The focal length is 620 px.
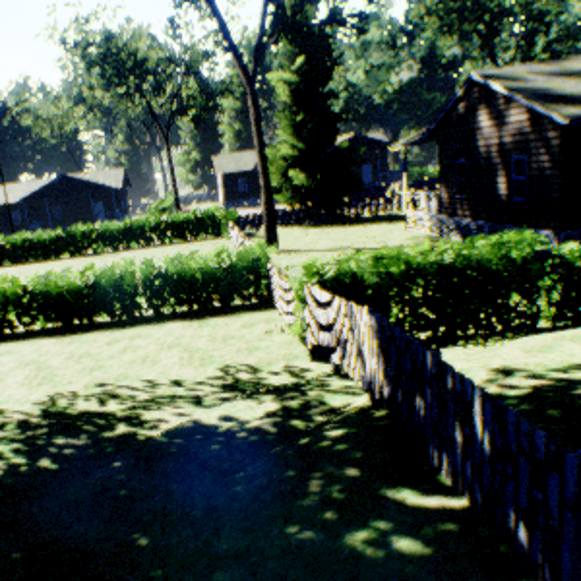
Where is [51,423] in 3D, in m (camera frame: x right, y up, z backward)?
(-4.74, -2.63, -11.52)

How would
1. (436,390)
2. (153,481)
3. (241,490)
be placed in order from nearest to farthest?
1. (436,390)
2. (241,490)
3. (153,481)

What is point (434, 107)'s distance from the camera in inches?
3412

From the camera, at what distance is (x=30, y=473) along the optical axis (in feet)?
30.7

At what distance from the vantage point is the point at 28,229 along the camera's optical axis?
71.5 meters

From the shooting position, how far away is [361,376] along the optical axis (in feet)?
31.4

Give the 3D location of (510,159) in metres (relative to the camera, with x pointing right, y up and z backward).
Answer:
(7.67, 4.57, -25.17)

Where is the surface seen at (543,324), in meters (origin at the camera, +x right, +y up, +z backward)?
(5.67, -0.88, -15.73)

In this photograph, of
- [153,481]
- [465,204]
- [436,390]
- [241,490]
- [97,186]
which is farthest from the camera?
[97,186]

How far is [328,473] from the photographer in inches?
276

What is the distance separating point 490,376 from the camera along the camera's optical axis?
374 inches

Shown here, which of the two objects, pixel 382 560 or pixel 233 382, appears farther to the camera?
pixel 233 382

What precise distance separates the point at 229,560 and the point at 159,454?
3.59m

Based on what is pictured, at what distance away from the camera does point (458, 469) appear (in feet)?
20.1

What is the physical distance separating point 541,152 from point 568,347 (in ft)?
46.7

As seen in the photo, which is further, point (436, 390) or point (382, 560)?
point (436, 390)

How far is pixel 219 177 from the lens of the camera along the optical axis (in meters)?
79.6

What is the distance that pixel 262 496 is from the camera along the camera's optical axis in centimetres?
680

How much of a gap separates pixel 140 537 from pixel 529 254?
1064 cm

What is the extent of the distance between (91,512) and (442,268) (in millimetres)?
9525

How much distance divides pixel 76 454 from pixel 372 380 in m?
5.13

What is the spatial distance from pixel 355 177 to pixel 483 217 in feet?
66.0

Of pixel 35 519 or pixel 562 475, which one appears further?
pixel 35 519
